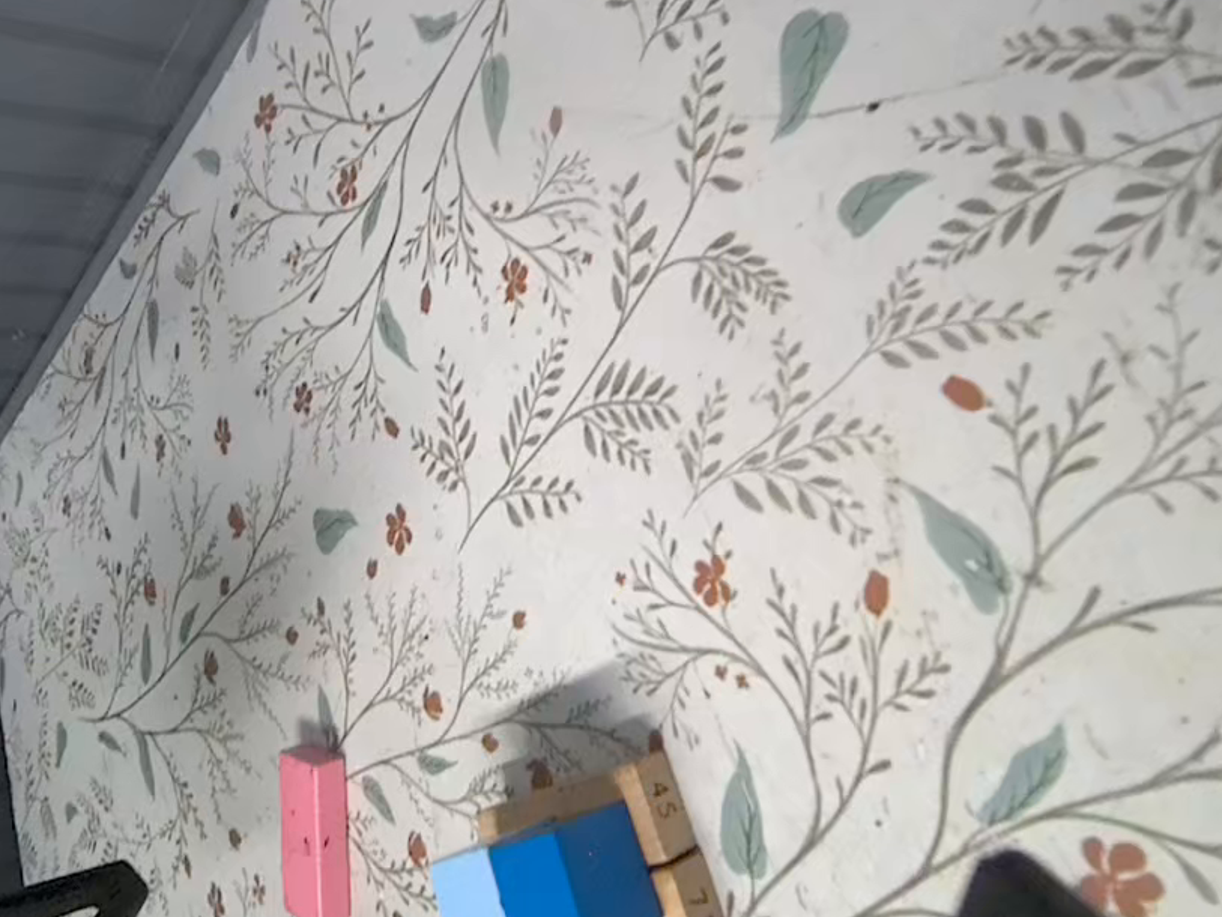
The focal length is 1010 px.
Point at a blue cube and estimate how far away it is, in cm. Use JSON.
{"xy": [571, 880], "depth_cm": 26.2}
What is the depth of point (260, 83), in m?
0.472
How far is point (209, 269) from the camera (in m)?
0.508
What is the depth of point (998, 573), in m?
0.225
